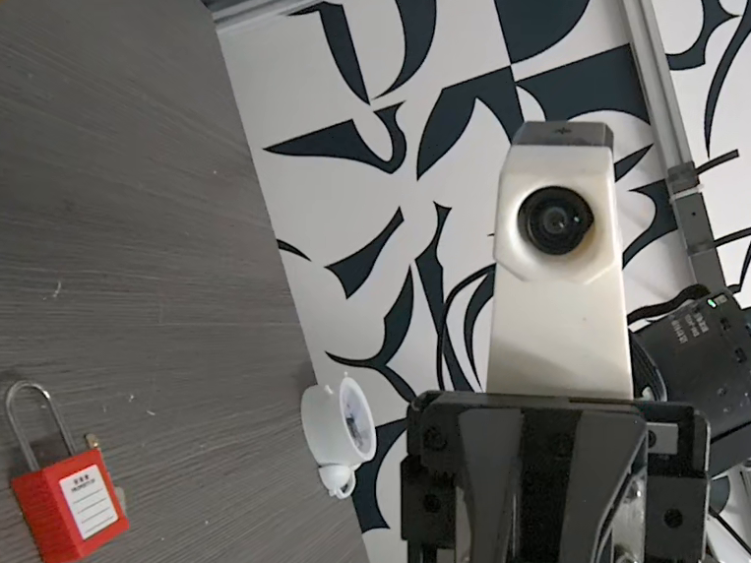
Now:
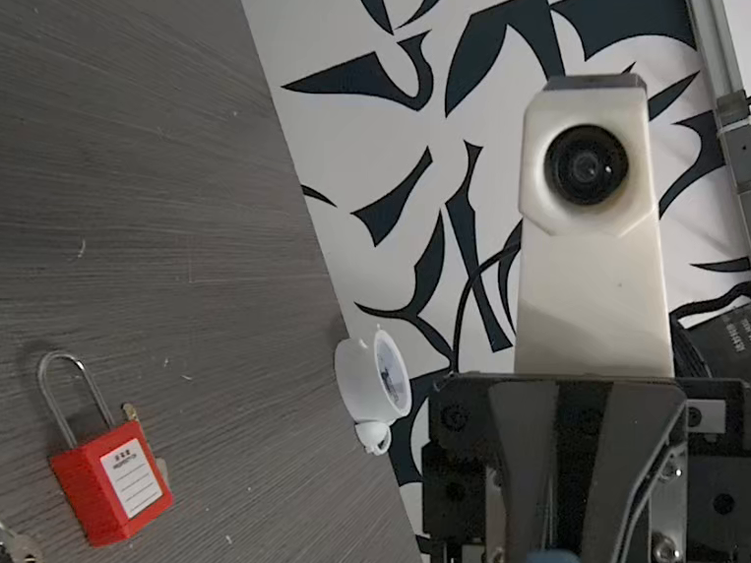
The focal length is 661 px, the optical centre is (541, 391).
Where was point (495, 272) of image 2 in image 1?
[461, 325]
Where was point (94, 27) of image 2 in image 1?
[84, 91]
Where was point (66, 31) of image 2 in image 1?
[57, 94]
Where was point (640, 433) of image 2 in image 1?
moved
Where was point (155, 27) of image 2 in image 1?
[142, 92]
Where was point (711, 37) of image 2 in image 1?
[662, 114]
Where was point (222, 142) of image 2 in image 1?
[201, 197]
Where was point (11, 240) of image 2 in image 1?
out of view
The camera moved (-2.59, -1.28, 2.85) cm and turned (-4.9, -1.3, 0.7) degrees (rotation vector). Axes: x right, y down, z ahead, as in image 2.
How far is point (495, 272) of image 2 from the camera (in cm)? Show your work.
Match in image 1: (461, 325)
Lens distortion: small, but non-square pixels can throw off triangulation
Depth ≈ 73.7 cm
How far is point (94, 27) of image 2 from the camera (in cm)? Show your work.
Match in image 1: (84, 91)
Lens distortion: small, but non-square pixels can throw off triangulation
Depth ≈ 41.6 cm
